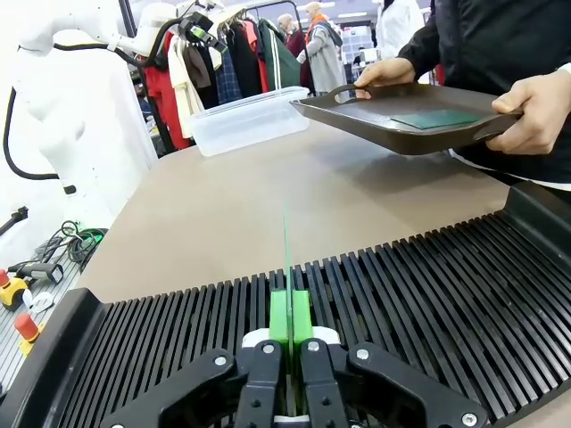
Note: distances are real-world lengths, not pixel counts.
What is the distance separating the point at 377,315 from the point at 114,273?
32.6 centimetres

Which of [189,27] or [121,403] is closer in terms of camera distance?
[121,403]

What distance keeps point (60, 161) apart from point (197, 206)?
577mm

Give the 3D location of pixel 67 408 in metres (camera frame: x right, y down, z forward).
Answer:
(-0.165, 0.140, 0.170)

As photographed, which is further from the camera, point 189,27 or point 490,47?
point 189,27

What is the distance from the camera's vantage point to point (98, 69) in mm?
1561

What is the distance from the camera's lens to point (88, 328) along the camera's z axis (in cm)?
24.6

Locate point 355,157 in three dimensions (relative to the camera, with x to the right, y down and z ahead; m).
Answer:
(0.116, -0.110, 0.547)

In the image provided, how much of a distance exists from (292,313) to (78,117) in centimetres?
100.0

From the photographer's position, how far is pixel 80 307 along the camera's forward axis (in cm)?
25.0

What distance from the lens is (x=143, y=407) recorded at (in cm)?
8.3

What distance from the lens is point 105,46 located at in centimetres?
80.1

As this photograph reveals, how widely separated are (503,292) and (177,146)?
2.21m

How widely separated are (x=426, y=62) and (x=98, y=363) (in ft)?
2.42

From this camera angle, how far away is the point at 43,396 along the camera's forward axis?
0.543 ft

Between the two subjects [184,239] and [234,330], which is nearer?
[234,330]

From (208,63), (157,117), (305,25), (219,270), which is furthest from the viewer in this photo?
(305,25)

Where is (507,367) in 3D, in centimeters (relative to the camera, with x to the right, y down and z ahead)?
(12.1, 8.2, 13.8)

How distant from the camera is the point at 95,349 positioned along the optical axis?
0.23 m

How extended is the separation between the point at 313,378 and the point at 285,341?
1.21 inches

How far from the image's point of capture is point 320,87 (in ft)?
10.39

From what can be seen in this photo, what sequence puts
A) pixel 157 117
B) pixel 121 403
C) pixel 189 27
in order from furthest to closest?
pixel 157 117
pixel 189 27
pixel 121 403

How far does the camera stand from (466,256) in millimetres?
231
